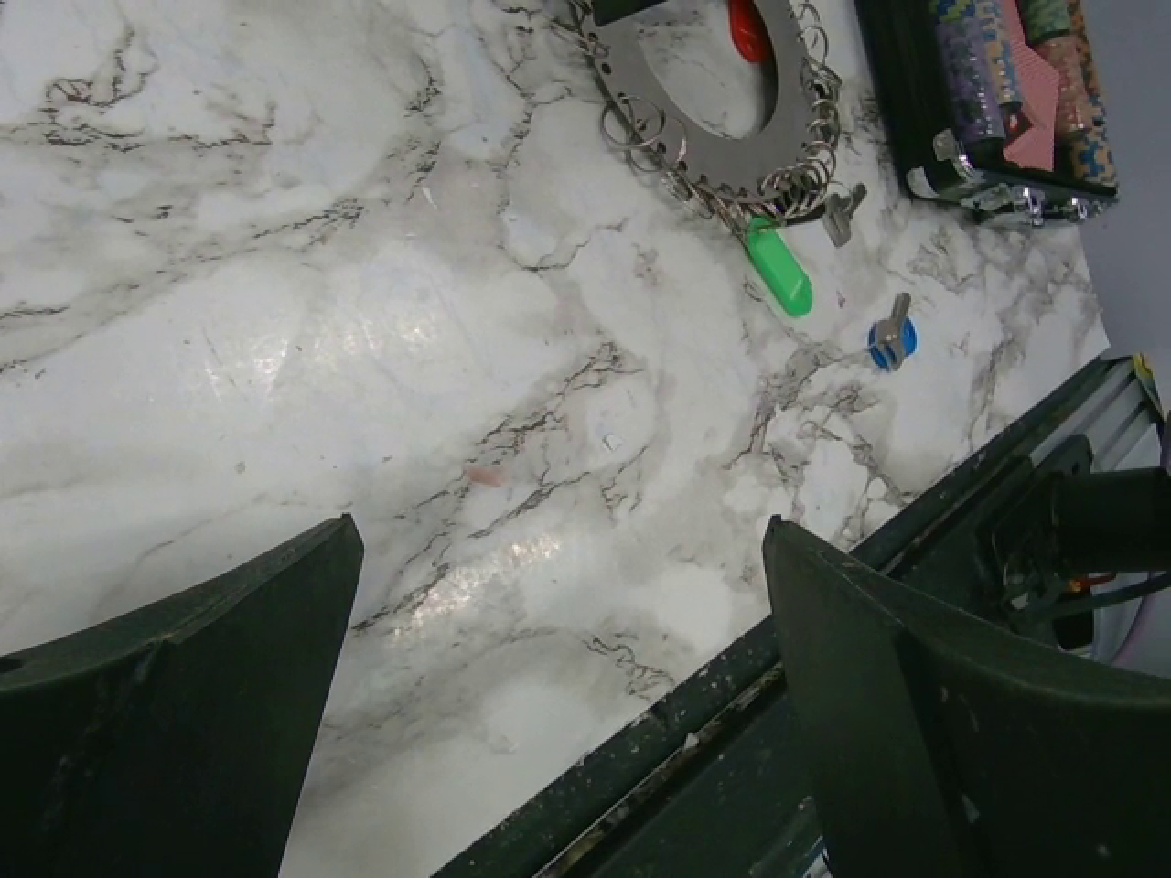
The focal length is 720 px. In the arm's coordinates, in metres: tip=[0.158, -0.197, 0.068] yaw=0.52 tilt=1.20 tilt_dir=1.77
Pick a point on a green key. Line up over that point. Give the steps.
Green key: pixel (782, 273)
Spot straight below the gripper: (431, 553)
Gap right in the image ≈ 0.154 m
Gap up in the image ≈ 0.124 m
Image right, in the arm's axes = (cos(yaw), sin(yaw)) = (cos(0.52), sin(0.52)) = (0.868, 0.497)
Image up, in the arm's axes = (-sin(yaw), cos(yaw)) = (-0.497, 0.868)
Move = gap right × image right + gap up × image up = 0.154 × (0.868, 0.497) + 0.124 × (-0.497, 0.868) = (0.072, 0.184) m
Target = tip + move = (0.158, -0.197) + (0.072, 0.184) = (0.230, -0.013) m
Length of the move = √(0.072² + 0.184²) = 0.198 m
Lined up already (within 0.02 m)? 0.198 ≥ 0.02, so no
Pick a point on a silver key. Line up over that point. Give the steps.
Silver key: pixel (838, 205)
Spot straight below the gripper: (431, 553)
Gap right in the image ≈ 0.209 m
Gap up in the image ≈ 0.179 m
Image right, in the arm's axes = (cos(yaw), sin(yaw)) = (cos(0.52), sin(0.52)) = (0.868, 0.497)
Image up, in the arm's axes = (-sin(yaw), cos(yaw)) = (-0.497, 0.868)
Move = gap right × image right + gap up × image up = 0.209 × (0.868, 0.497) + 0.179 × (-0.497, 0.868) = (0.092, 0.259) m
Target = tip + move = (0.158, -0.197) + (0.092, 0.259) = (0.250, 0.062) m
Length of the move = √(0.092² + 0.259²) = 0.275 m
Lined up already (within 0.02 m)? 0.275 ≥ 0.02, so no
